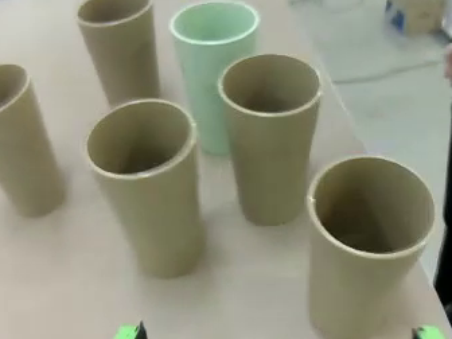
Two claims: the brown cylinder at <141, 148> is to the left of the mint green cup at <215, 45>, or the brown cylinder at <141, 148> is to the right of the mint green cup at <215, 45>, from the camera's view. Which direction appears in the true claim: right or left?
left
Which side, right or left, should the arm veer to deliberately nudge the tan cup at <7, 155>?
left
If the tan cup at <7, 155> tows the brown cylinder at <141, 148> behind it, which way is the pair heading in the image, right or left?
left
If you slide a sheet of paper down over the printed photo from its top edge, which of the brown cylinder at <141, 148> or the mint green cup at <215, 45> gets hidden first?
the mint green cup
